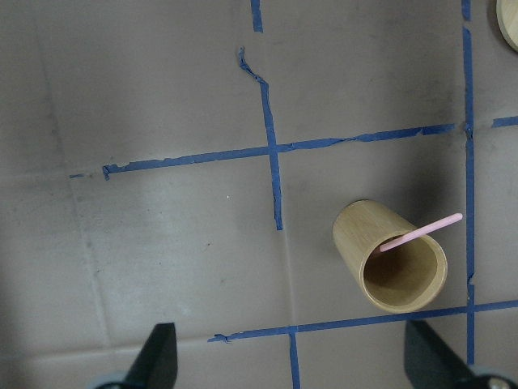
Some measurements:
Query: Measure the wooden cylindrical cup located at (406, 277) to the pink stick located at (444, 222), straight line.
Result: Close to 2.8 inches.
